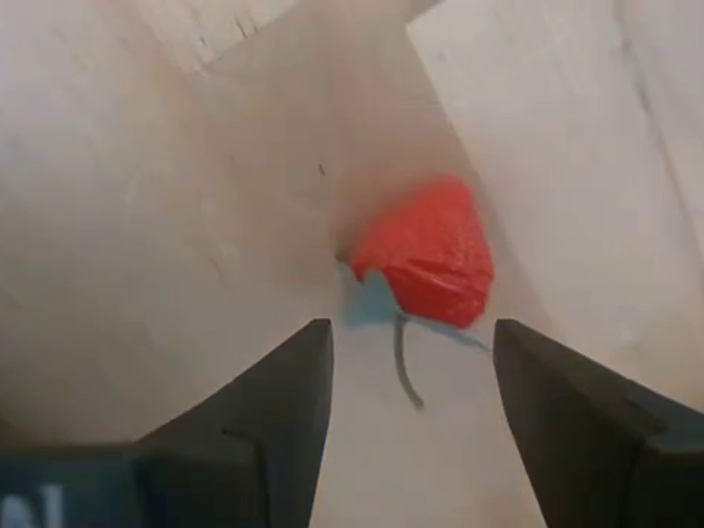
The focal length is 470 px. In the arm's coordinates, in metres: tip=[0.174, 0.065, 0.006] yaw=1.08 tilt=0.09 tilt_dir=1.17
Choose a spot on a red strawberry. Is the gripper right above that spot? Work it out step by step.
Red strawberry: at (424, 254)
Spot straight below the gripper: (424, 331)
Error right in the picture ~ -0.001 m
Error up in the picture ~ 0.020 m
Picture right, in the arm's axes = (cos(yaw), sin(yaw)) = (cos(1.08), sin(1.08)) = (0.471, 0.882)
Picture up, in the arm's axes = (-sin(yaw), cos(yaw)) = (-0.882, 0.471)
Move = error right * picture right + error up * picture up = -0.001 * (0.471, 0.882) + 0.020 * (-0.882, 0.471) = (-0.018, 0.009) m
Target = tip + move = (0.174, 0.065) + (-0.018, 0.009) = (0.156, 0.074) m
Length of the move = sqrt((-0.018)**2 + 0.009**2) = 0.02012 m
Lined up (within 0.02 m)? 0.02012 >= 0.02, so no
